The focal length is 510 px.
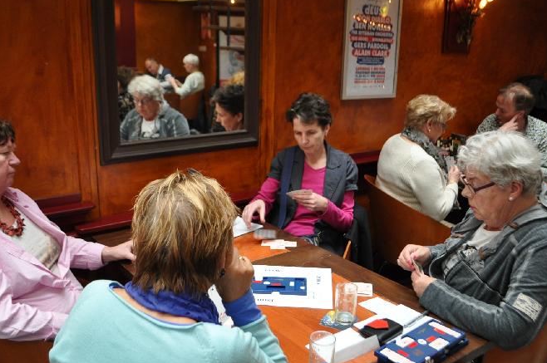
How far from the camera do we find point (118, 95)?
2.69 m

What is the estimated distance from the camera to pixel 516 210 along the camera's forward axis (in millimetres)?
1809

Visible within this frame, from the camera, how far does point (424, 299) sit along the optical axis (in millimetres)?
1821

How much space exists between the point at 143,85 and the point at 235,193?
879 millimetres

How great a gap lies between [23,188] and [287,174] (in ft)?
4.51

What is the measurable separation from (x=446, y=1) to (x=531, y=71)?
6.21ft

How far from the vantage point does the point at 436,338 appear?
1.60 meters

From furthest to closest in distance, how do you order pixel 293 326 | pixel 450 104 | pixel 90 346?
1. pixel 450 104
2. pixel 293 326
3. pixel 90 346

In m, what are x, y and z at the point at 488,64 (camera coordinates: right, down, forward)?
(2.15, -1.17, 5.05)

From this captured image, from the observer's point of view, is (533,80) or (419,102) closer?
(419,102)

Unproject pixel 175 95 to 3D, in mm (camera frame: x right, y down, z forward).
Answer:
(-687, -609, 3569)

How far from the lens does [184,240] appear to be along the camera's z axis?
113cm

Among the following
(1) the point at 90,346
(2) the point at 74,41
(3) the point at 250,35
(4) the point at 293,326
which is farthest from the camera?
(3) the point at 250,35

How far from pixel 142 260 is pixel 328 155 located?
6.26 feet

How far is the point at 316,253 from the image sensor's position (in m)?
2.35

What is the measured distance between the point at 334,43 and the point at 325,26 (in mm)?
152

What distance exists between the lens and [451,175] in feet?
10.8

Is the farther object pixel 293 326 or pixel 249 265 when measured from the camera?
pixel 293 326

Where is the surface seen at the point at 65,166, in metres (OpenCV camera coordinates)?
(-1.05, -0.08, 2.58)

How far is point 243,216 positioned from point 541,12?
4615 millimetres

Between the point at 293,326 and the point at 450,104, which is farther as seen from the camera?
the point at 450,104

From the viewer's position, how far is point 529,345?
174 centimetres

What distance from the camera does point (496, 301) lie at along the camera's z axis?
175cm
